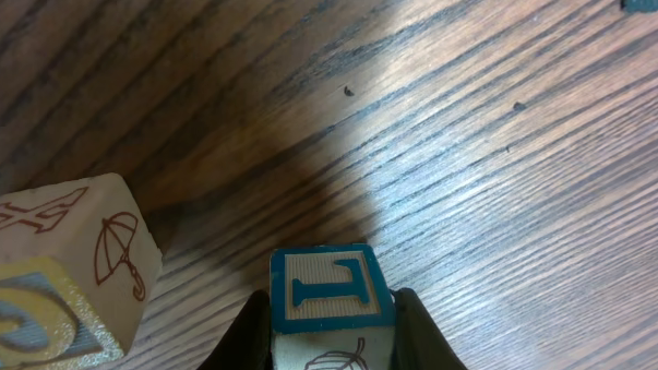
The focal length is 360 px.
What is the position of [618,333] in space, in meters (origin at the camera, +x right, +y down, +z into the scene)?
(0.125, 0.064, 0.152)

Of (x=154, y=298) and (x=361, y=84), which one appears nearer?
(x=361, y=84)

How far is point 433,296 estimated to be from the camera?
123mm

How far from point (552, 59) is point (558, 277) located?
82mm

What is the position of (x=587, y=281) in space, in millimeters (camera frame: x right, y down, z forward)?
(97, 36, 131)

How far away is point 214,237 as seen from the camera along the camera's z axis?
0.323 feet

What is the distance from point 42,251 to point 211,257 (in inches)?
1.77

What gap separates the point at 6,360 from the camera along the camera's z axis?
0.223ft

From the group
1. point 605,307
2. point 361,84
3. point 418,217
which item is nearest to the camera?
point 361,84

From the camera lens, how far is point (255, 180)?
92 mm

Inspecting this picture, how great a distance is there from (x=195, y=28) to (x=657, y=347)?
22.7 cm

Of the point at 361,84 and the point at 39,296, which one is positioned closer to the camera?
the point at 39,296

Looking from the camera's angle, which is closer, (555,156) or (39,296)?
(39,296)

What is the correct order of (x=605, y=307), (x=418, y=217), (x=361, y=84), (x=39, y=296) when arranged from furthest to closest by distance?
(x=605, y=307) > (x=418, y=217) > (x=361, y=84) > (x=39, y=296)

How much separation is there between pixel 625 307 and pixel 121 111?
0.191 m

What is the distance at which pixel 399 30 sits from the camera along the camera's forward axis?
78mm

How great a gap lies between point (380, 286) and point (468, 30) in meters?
0.065

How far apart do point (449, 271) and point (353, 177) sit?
0.051 meters

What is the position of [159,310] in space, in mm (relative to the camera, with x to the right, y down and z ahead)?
(-53, 39, 109)

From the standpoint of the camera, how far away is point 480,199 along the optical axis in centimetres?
10.5

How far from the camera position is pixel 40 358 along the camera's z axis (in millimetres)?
69

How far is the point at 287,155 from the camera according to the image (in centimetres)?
8.9

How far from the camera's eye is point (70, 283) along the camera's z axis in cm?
6.2
